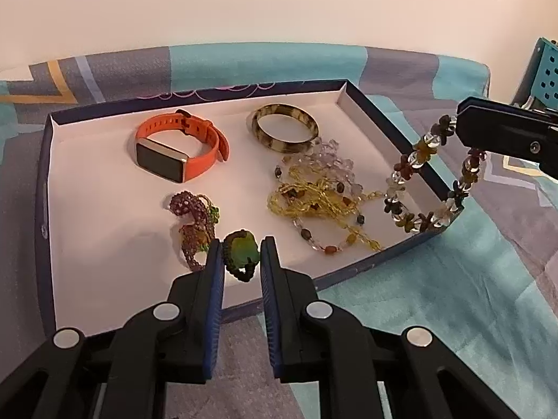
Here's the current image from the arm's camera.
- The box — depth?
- 19.3 centimetres.
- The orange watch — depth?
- 22.9 centimetres.
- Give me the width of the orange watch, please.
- 6.8 centimetres.
